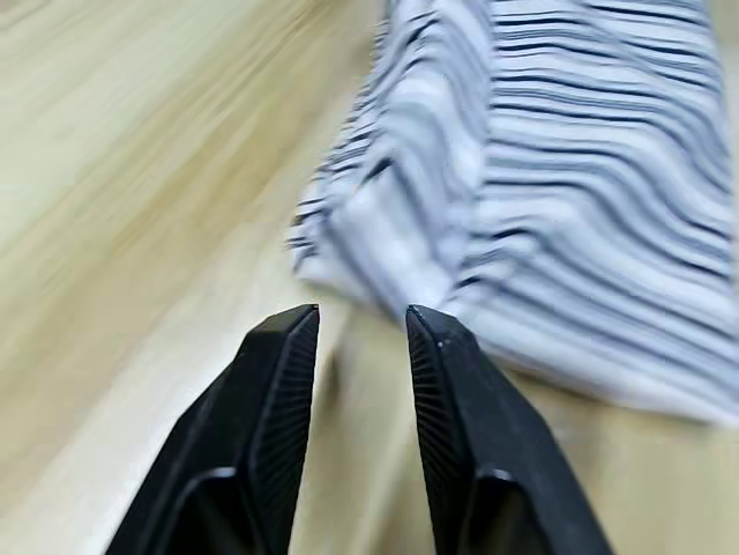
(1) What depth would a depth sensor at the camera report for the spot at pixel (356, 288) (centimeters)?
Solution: 12.5
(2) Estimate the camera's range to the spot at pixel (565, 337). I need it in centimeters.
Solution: 12.1
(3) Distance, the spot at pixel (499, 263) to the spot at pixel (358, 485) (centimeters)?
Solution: 8.8
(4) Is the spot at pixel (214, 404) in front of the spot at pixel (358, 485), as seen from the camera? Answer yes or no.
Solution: yes
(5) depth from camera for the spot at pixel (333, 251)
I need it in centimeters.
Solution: 12.1
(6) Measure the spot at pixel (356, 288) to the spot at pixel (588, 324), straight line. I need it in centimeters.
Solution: 8.2
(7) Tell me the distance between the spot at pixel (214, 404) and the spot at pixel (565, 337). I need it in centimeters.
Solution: 11.1
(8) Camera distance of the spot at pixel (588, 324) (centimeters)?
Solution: 12.3
